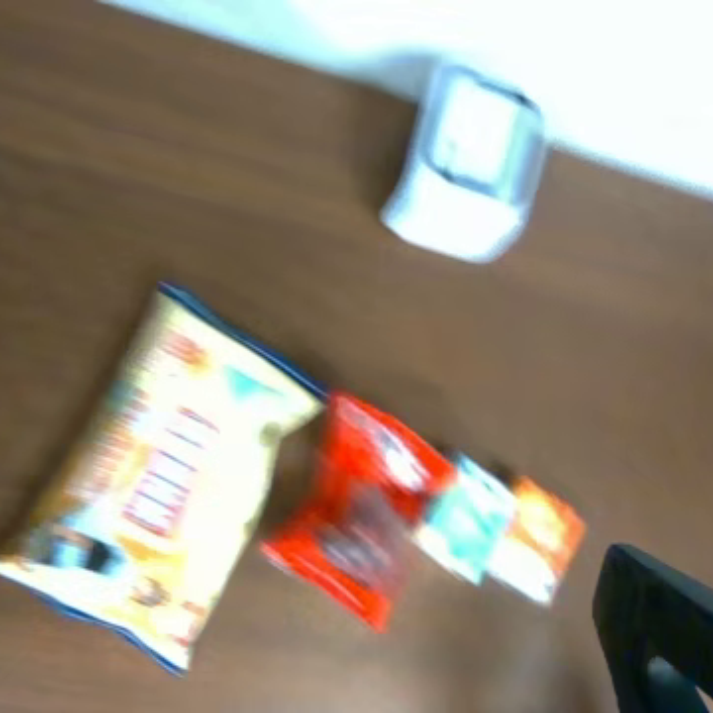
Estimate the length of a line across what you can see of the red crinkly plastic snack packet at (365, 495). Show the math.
True span: about 12.5 cm
Opposite edges: (323, 588), (399, 422)
Span in the image = sqrt((399 - 323)^2 + (588 - 422)^2) = 183 px
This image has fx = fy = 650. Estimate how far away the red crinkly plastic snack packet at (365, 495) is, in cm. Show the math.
Distance = focal length * true span / span in the image = 650 * 12.5 / 183 = 44.4 cm
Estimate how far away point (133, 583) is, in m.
0.410
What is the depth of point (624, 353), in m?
0.589
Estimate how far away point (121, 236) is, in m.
0.491
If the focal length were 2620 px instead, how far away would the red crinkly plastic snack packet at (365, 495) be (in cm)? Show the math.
Distance = focal length * true span / span in the image = 2620 * 12.5 / 183 = 179.0 cm
